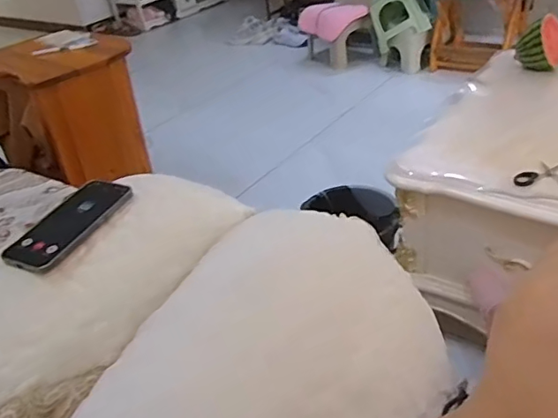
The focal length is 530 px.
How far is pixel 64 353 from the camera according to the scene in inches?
21.35

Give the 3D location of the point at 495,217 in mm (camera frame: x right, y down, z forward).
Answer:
(417, 16, 987)

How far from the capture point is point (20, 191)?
1.264 meters

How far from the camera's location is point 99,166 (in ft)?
5.074

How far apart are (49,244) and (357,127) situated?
81.64 inches

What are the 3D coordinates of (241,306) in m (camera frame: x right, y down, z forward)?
(-0.036, 0.096, 0.519)

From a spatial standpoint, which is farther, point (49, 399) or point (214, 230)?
point (214, 230)

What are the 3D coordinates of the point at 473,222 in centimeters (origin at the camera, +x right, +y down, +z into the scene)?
(39.2, 2.8, 103.6)

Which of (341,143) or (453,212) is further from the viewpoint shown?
(341,143)

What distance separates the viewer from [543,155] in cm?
107.2

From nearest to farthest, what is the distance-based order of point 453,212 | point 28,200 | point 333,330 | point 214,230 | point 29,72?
point 333,330, point 214,230, point 453,212, point 28,200, point 29,72

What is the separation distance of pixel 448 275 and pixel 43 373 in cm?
85.7

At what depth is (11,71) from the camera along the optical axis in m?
1.416

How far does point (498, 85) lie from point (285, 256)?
40.40 inches

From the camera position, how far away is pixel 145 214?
0.649 meters

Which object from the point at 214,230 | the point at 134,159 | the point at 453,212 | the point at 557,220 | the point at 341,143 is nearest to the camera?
the point at 214,230

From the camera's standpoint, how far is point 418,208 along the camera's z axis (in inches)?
43.19

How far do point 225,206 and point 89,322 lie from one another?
218mm

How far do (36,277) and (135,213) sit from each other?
5.17 inches

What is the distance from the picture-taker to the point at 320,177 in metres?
2.149

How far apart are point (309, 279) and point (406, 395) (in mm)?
150

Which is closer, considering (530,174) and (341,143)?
(530,174)

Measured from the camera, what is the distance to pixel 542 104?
125.5cm
